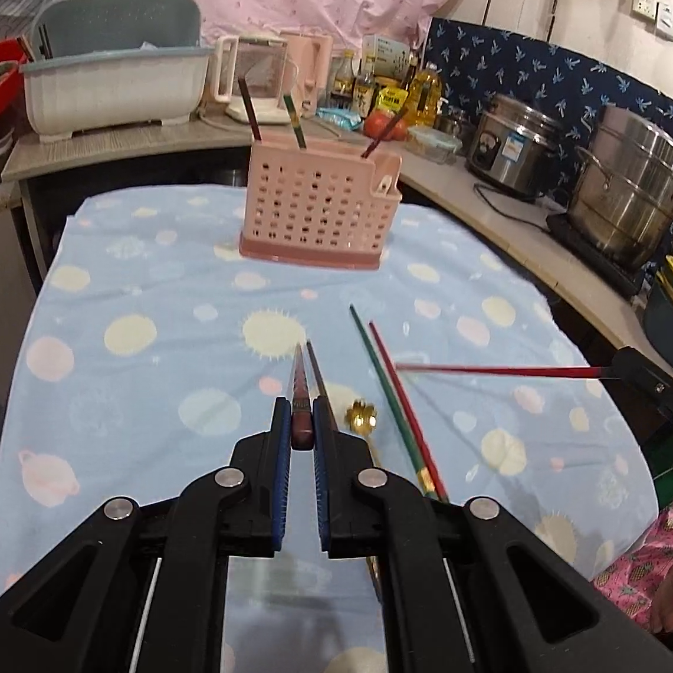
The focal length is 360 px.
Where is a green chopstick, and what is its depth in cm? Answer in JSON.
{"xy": [394, 400], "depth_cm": 30.9}
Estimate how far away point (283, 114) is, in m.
0.780
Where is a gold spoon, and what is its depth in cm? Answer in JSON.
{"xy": [363, 417], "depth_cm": 28.3}
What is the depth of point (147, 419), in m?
0.254
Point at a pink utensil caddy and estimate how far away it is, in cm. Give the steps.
Location: (321, 213)
Endpoints: (246, 198), (395, 215)
Span in the image = sqrt((395 - 246)^2 + (215 - 198)^2) = 150 px
Actual span: about 18.1 cm
Distance from the camera = focal length * actual span / span in the image = 360 * 18.1 / 150 = 43.4 cm
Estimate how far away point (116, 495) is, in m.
0.203
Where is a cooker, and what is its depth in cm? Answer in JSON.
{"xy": [513, 148], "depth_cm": 76.2}
